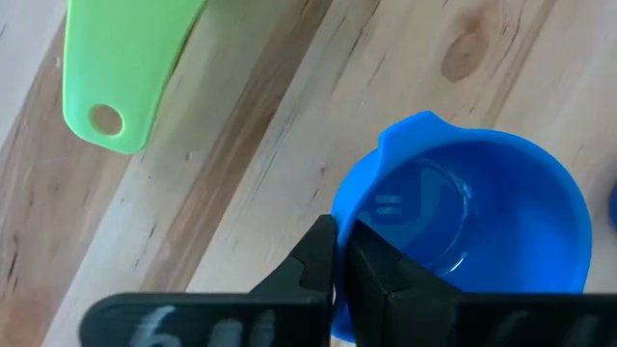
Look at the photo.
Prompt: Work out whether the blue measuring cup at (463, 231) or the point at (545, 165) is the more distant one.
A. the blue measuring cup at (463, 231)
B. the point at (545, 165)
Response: A

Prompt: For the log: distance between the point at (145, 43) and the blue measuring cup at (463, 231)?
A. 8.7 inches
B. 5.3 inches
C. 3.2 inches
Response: B

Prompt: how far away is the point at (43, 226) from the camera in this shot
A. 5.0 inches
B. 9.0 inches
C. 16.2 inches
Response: A

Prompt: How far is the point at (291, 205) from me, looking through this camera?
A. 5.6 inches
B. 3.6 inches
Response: A

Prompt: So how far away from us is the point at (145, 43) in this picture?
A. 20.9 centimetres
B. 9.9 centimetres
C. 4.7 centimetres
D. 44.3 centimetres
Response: B

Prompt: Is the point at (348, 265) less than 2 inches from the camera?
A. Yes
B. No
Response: B

